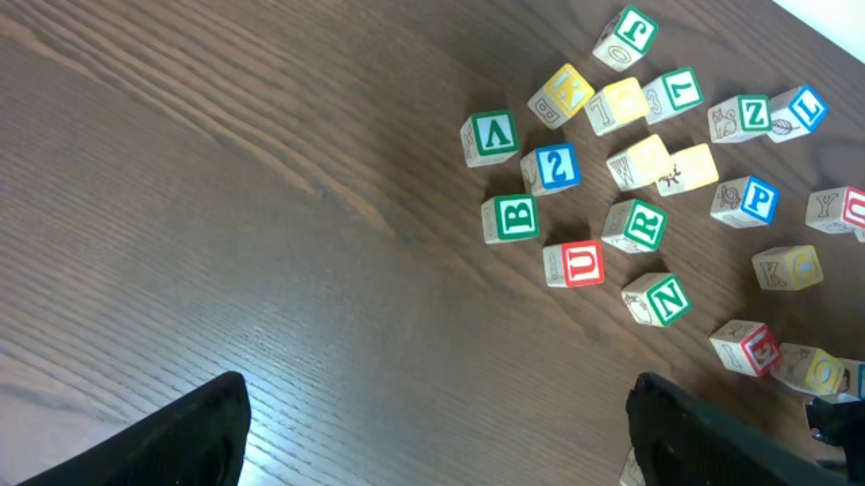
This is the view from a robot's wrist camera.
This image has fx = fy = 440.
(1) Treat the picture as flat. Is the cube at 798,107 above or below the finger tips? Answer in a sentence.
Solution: In the picture, the cube at 798,107 is above the finger tips.
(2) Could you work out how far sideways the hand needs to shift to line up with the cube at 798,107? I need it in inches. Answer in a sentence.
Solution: Seen from the wrist camera, the cube at 798,107 is offset from the fingertips by 11.5 in to the right.
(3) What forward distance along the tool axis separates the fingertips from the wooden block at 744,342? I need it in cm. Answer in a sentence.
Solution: The gripper's remaining advance to be level with the wooden block at 744,342 is 18.9 cm.
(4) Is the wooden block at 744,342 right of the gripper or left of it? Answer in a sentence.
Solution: The wooden block at 744,342 is positioned to the gripper's right.
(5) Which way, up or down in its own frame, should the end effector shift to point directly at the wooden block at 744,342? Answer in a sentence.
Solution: For pointing at the wooden block at 744,342, the required vertical shift in the gripper's own frame is down.
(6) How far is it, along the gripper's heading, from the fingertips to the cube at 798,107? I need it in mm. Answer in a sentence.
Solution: Measured along the approach axis, the fingertips are short of the cube at 798,107 by 294 mm.
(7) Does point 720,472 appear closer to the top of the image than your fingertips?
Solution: No.
